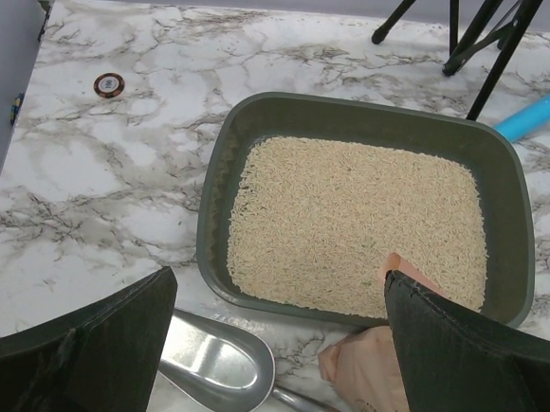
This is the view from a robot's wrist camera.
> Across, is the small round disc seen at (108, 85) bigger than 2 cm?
Yep.
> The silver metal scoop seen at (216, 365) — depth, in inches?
About 15.4 in.
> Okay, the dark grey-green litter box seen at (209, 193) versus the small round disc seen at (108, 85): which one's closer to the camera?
The dark grey-green litter box.
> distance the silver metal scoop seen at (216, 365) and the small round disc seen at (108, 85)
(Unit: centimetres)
About 39.3 cm.
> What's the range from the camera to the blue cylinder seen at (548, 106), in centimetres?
About 49.9 cm.
